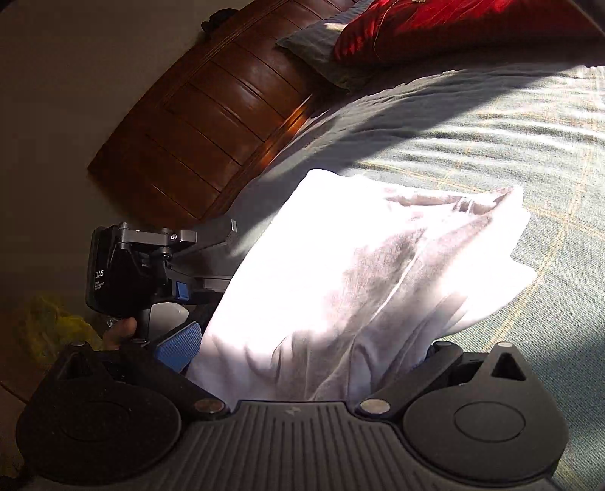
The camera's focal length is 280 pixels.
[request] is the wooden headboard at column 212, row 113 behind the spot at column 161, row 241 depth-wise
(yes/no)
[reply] yes
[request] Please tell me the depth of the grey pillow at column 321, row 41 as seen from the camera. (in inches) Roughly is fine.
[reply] approximately 31 in
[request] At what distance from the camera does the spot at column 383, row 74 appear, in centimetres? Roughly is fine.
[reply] approximately 68 cm
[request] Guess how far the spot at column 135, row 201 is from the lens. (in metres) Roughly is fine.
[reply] approximately 0.89 m
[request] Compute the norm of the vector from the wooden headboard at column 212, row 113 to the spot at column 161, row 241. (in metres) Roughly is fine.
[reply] approximately 0.90 m
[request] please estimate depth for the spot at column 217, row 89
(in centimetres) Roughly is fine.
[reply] approximately 87 cm
